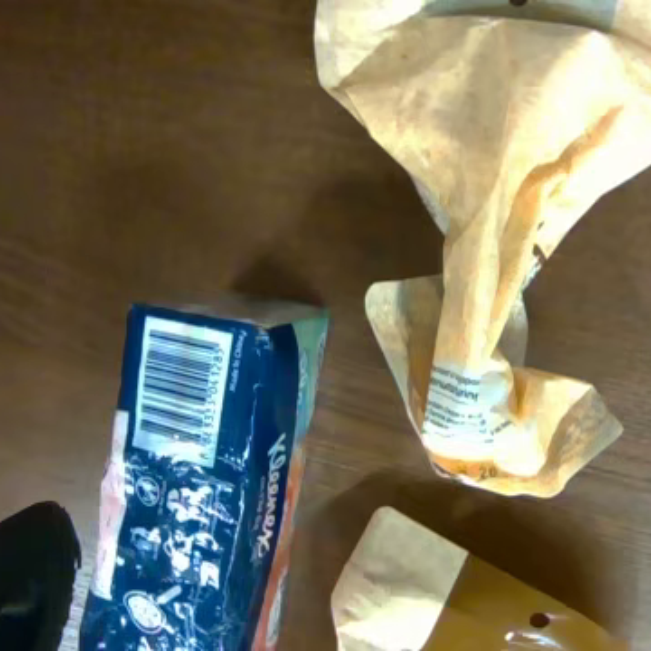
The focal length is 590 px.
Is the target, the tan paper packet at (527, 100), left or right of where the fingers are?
right
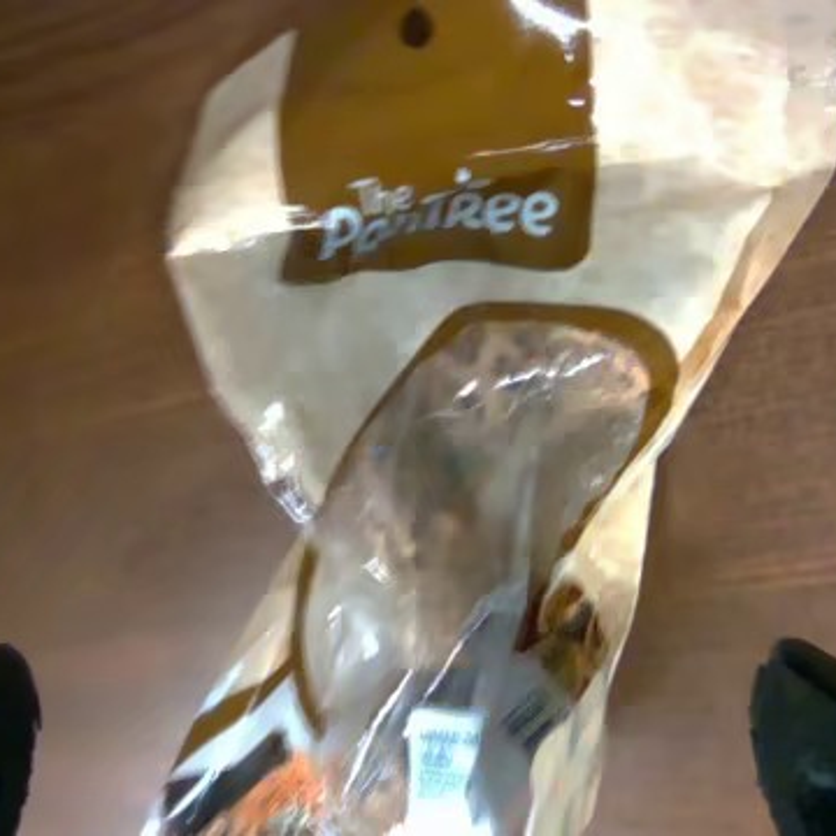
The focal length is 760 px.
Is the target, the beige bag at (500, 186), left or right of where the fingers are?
right
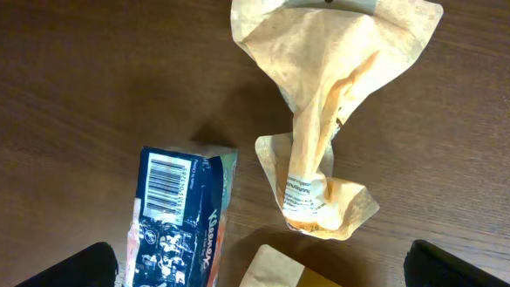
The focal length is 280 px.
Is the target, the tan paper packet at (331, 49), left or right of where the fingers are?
right
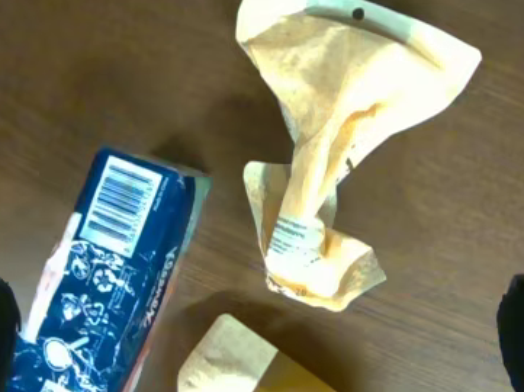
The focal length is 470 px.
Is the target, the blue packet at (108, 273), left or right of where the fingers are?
left
